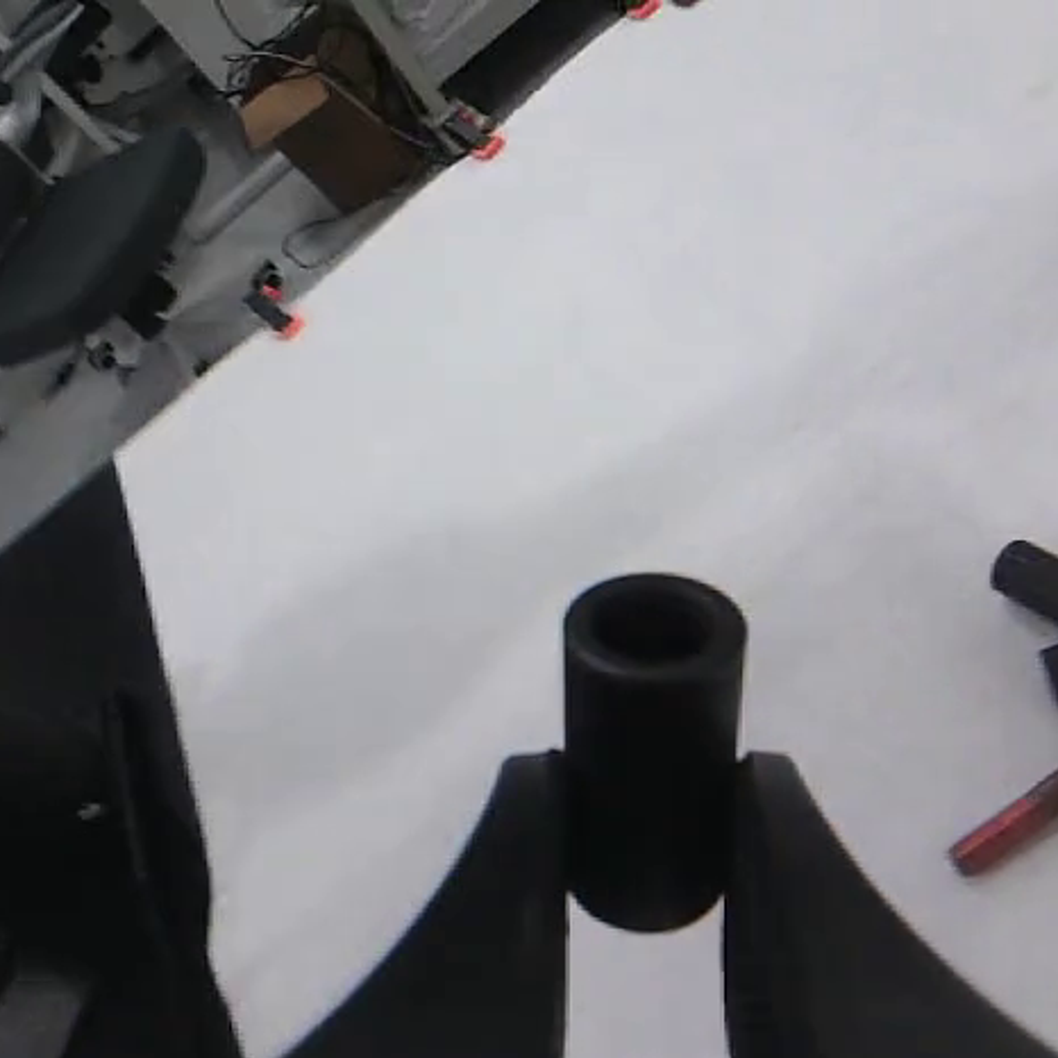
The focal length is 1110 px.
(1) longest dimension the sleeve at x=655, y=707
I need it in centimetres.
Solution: About 3.6 centimeters.
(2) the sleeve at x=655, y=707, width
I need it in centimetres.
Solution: About 1.7 centimeters, judging by the image.
